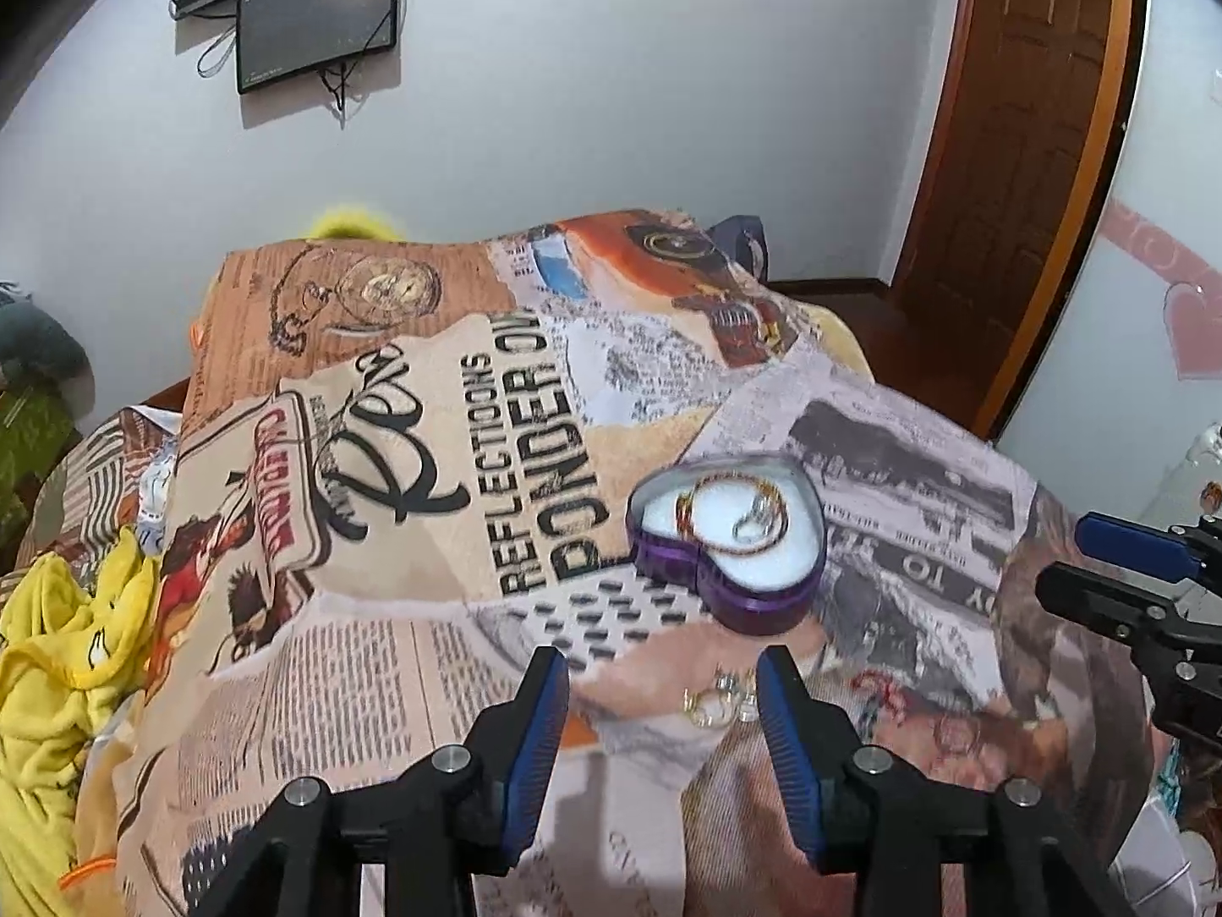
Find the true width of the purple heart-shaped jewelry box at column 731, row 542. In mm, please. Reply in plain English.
The estimated width of the purple heart-shaped jewelry box at column 731, row 542 is 95mm.
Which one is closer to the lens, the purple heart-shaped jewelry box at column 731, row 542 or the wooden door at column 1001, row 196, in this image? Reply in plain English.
Between the purple heart-shaped jewelry box at column 731, row 542 and the wooden door at column 1001, row 196, the one that comes first in depth is the purple heart-shaped jewelry box.
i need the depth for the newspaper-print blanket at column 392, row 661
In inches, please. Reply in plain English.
The depth of the newspaper-print blanket at column 392, row 661 is 7.4in.
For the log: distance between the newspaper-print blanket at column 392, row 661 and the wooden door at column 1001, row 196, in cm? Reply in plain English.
The distance from the newspaper-print blanket at column 392, row 661 to the wooden door at column 1001, row 196 is 213.5cm.
